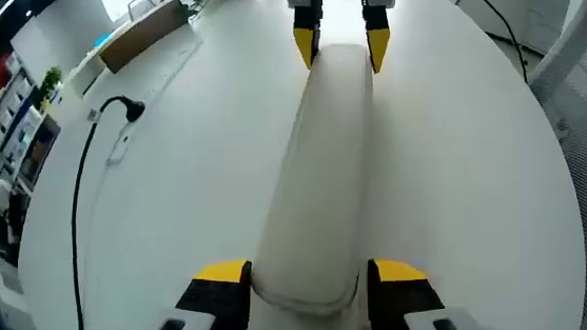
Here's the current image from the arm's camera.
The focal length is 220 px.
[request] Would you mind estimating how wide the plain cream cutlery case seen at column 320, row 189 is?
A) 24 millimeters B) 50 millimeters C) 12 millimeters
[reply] B
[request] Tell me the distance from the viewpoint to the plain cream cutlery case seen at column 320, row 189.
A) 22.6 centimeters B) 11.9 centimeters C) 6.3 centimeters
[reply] B
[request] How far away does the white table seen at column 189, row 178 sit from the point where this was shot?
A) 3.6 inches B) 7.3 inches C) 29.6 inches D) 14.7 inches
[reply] B
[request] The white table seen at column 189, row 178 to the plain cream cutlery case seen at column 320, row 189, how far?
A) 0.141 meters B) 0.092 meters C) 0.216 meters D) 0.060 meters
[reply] A
